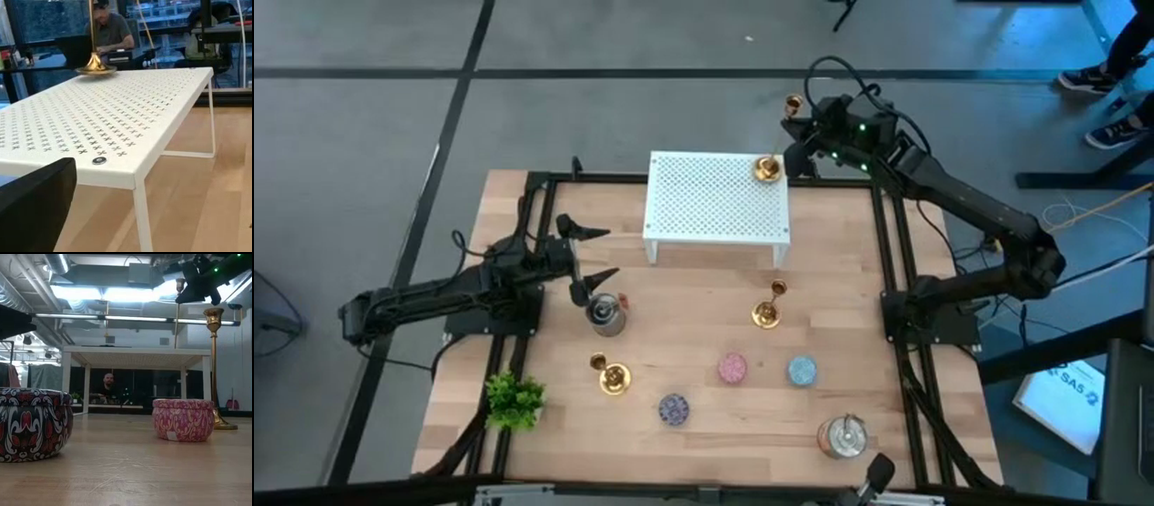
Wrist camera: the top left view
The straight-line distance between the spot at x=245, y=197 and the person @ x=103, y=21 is 2719 mm.
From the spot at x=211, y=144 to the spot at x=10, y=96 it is 2789 mm.
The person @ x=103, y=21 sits 2843 mm from the camera.
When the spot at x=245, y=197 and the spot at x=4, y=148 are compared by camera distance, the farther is the spot at x=245, y=197.
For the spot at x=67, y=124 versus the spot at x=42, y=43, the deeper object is the spot at x=42, y=43.
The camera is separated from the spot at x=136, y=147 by 218 mm.
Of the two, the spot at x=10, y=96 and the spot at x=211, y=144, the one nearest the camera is the spot at x=211, y=144.
